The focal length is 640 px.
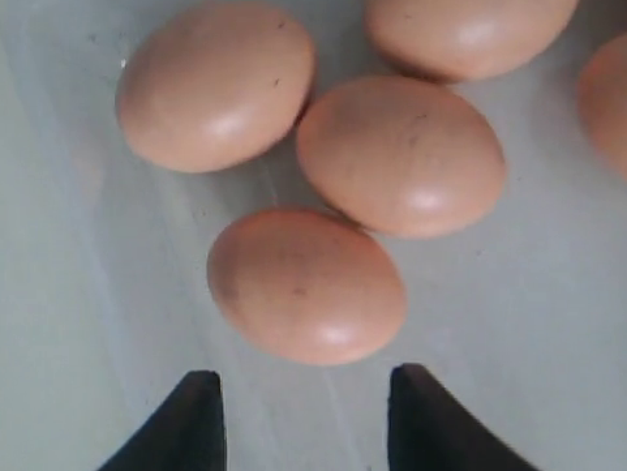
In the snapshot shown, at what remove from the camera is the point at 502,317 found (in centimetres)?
21.9

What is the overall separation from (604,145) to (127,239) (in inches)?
5.94

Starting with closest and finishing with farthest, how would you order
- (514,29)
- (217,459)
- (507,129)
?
(217,459) → (514,29) → (507,129)

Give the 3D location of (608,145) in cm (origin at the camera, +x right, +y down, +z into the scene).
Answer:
(8.2, -2.5, 18.2)

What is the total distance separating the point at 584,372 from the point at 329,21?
5.69 inches

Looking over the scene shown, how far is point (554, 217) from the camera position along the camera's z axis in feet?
0.707

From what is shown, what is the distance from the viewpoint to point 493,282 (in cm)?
21.8

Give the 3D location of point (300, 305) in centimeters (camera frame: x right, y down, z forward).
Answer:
(-0.4, 1.9, 17.2)

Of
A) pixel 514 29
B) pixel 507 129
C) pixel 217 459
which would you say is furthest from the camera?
pixel 507 129

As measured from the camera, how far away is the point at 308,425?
22.3 cm

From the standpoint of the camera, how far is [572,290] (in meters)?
0.218

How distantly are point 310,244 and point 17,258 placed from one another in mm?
110

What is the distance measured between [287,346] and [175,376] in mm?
63

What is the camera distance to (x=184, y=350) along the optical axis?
22.1 cm

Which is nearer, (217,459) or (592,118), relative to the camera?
(217,459)

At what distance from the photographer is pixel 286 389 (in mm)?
221

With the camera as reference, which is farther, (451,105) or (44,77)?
(44,77)

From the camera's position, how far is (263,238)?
7.03 inches

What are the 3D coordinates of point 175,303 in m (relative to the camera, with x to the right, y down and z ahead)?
(-0.047, 0.023, 0.219)

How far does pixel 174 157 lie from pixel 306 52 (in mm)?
47

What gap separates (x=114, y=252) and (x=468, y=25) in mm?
133

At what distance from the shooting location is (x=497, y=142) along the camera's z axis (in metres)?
0.181

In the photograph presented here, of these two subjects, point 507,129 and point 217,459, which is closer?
point 217,459
